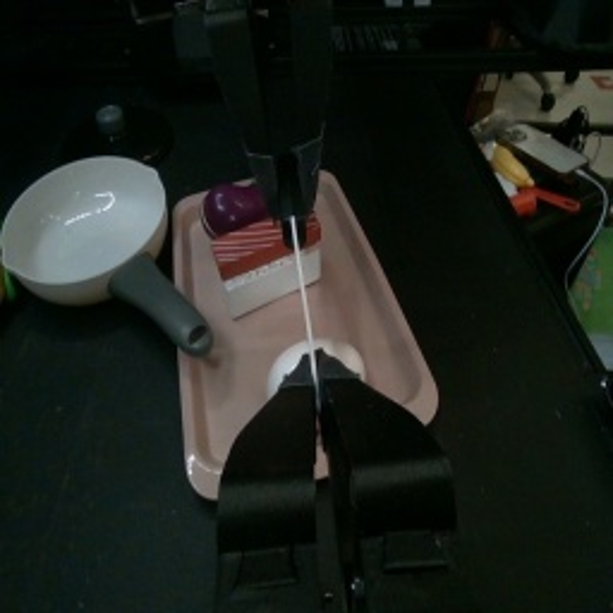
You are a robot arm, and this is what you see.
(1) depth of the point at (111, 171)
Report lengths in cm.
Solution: 39.0 centimetres from the camera.
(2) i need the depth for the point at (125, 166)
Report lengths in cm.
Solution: It's 38.8 centimetres away.
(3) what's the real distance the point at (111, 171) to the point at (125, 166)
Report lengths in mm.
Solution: Roughly 16 millimetres.
